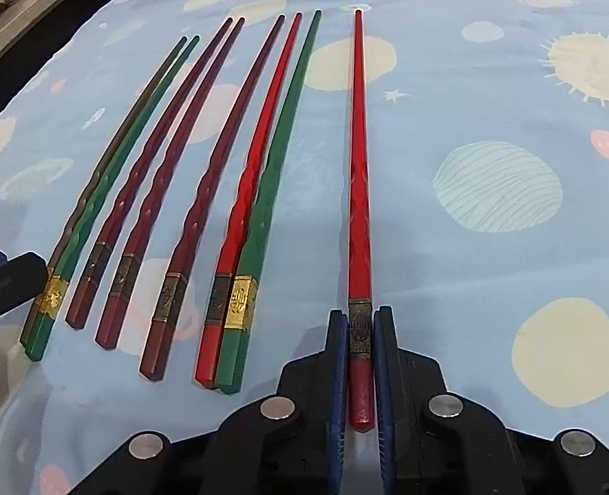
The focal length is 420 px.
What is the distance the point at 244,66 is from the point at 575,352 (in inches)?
8.84

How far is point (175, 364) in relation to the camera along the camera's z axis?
0.139 m

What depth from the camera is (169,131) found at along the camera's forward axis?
218 mm

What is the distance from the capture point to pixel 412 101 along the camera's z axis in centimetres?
18.2

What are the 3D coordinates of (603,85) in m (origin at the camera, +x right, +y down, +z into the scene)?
(0.143, -0.078, 0.159)

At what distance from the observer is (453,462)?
62 millimetres

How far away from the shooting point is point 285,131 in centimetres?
18.9

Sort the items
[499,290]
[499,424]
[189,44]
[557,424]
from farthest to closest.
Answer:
[189,44]
[499,290]
[557,424]
[499,424]

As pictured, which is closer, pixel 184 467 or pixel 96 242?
pixel 184 467

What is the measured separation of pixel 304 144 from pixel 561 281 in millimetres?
119

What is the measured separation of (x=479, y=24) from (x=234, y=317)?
20.9 centimetres

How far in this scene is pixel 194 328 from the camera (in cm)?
14.5

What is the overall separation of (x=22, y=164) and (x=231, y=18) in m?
0.188

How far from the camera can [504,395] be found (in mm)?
105

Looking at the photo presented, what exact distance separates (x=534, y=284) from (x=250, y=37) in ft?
0.762

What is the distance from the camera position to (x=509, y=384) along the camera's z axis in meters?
0.106

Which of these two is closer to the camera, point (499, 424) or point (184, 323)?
point (499, 424)

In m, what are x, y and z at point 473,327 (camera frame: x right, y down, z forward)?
(0.050, 0.025, 0.119)

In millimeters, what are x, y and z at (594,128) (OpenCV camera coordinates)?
(123, -50, 146)

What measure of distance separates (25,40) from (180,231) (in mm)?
497

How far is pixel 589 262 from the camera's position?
11.7 centimetres

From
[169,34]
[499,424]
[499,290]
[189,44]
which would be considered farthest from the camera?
[169,34]

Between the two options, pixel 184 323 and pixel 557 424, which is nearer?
pixel 557 424
